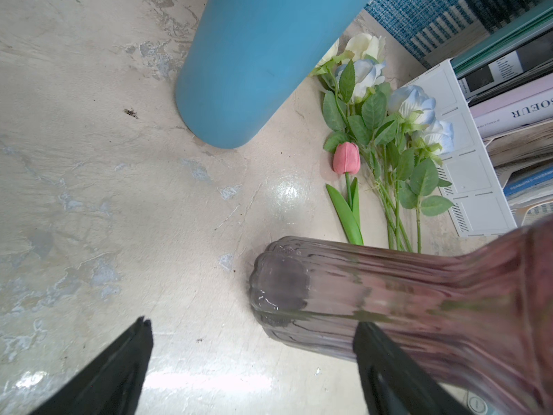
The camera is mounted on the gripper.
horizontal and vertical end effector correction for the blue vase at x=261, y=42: right 0.1 in, up 4.1 in
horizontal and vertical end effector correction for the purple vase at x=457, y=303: right 3.6 in, up 0.1 in
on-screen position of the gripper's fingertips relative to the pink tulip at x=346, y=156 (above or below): below
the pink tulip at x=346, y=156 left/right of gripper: right
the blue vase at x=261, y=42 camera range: 5.6 in
